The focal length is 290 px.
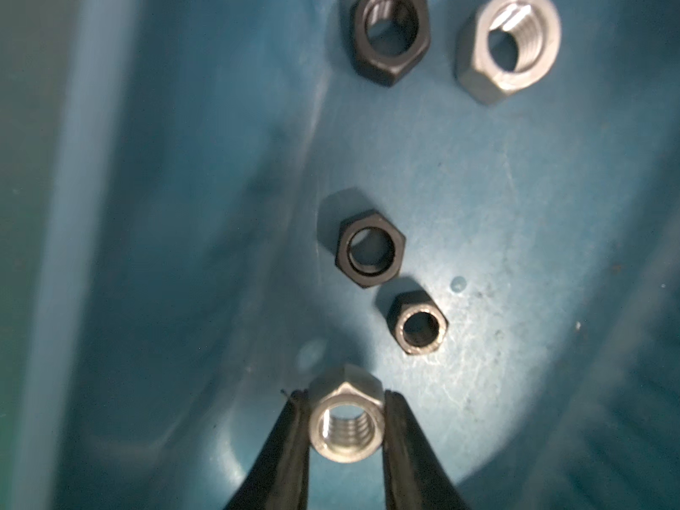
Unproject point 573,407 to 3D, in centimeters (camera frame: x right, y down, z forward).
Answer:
(9.4, 5.7, 11.3)

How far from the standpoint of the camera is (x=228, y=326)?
0.096 meters

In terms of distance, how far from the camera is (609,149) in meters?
0.092

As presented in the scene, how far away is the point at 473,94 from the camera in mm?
87

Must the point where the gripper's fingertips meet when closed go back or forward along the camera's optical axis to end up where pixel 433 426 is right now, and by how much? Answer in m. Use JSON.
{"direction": "forward", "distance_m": 0.018}

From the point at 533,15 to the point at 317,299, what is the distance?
0.101 meters

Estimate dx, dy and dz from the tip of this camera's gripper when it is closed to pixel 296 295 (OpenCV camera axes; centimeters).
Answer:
(-1.8, -3.5, 0.4)

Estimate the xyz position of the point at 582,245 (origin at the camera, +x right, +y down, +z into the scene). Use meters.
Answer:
(0.086, -0.003, 0.099)

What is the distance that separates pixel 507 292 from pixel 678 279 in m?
0.057

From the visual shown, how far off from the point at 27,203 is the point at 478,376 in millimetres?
165

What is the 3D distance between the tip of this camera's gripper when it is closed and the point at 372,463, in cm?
4.0

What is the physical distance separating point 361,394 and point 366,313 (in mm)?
26

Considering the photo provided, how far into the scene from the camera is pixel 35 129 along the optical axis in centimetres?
8.8

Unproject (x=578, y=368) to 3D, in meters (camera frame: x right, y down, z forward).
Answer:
(0.094, 0.042, 0.110)

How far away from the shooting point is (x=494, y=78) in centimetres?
7.9

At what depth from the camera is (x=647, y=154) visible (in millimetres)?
92

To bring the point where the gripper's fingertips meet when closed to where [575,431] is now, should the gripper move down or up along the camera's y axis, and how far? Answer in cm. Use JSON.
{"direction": "down", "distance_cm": 1.8}

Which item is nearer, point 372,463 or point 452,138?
point 452,138

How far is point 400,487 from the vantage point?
0.231ft

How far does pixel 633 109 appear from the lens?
0.089m

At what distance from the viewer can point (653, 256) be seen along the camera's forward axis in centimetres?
10.0

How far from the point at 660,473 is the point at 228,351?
0.147m

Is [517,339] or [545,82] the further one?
[517,339]
